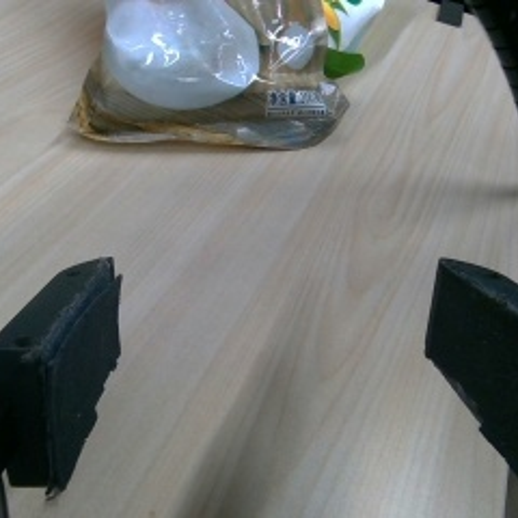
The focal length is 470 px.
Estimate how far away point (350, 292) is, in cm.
19.8
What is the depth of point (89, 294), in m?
0.084
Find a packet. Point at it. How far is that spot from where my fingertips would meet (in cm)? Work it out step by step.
Where the fingertips would meet: at (273, 290), depth ≈ 11.4 cm
Packet: at (206, 74), depth ≈ 23.2 cm
Ahead = object depth − fingertip depth = 23.2 − 11.4 = 11.8 cm
Right of the fingertips ≈ -2.3 cm
Down from the fingertips ≈ -9.9 cm
Total distance = √(ahead² + right² + down²) = √(11.8² + (-2.3)² + (-9.9)²) = 15.6 cm
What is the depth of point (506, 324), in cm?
8.0
